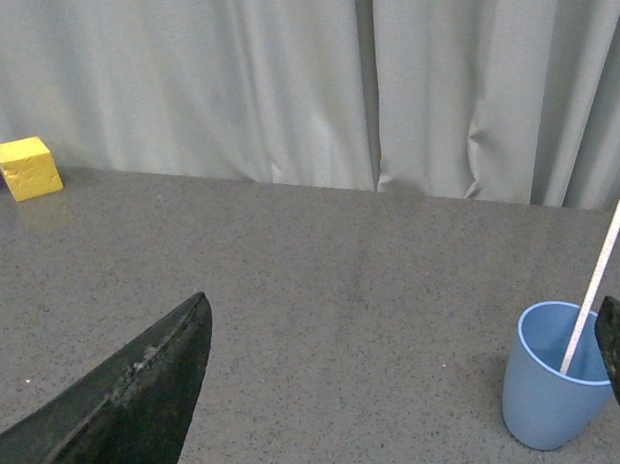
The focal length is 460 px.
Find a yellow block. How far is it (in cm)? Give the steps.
Position in the image: (27, 168)
Edge pixels: (16, 140), (38, 196)
Size in the image = sqrt((38 - 16)^2 + (196 - 140)^2) = 60 px
Real size: about 8.1 cm
Distance = focal length * real size / size in the image = 460 * 8.1 / 60 = 62.1 cm
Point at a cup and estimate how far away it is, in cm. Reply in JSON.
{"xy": [551, 381], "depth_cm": 30.9}
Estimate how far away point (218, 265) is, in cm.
54.1
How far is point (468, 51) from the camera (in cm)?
59.7
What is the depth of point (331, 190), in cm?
71.7
